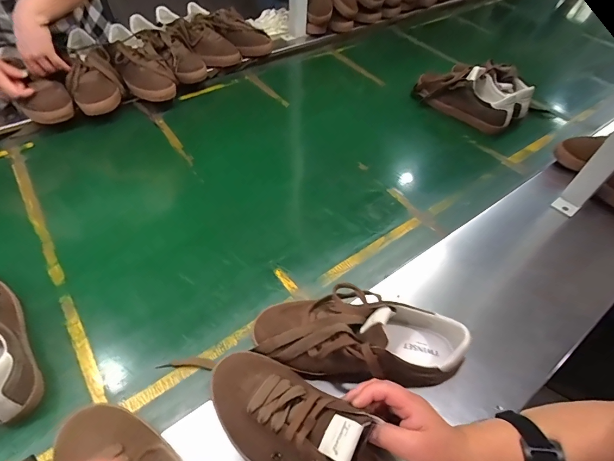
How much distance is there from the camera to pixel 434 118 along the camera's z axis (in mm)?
918

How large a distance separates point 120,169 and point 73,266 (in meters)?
0.360

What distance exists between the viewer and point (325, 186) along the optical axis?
0.737 meters

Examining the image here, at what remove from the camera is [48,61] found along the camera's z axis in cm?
74.4

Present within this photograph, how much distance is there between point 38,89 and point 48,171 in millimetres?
316

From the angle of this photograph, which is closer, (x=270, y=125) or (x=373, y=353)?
(x=373, y=353)

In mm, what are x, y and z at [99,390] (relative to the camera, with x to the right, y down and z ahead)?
(-273, 210, 464)

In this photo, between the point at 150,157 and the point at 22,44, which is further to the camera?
the point at 150,157

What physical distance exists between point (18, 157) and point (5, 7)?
30.3 cm

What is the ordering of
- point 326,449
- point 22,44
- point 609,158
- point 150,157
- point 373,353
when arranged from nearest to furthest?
point 326,449, point 373,353, point 609,158, point 22,44, point 150,157

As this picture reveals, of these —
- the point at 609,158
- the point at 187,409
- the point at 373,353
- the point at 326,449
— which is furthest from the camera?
the point at 609,158

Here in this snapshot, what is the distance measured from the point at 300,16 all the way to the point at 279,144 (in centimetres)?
38.6

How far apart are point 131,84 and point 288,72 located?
43.8cm

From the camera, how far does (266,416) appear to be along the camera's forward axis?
0.366 metres

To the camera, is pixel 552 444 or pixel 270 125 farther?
pixel 270 125

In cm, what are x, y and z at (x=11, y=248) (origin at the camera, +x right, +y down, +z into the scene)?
(-61.4, 3.7, 73.5)

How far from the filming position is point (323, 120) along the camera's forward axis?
1296 millimetres

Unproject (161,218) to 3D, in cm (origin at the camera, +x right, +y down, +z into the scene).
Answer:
(-50.0, -4.2, 121.1)

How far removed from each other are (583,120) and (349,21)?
713 millimetres

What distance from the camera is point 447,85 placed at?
2.794 ft

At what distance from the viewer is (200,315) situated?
53.8 centimetres

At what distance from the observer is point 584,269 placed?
2.543ft

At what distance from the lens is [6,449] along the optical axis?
1.385ft
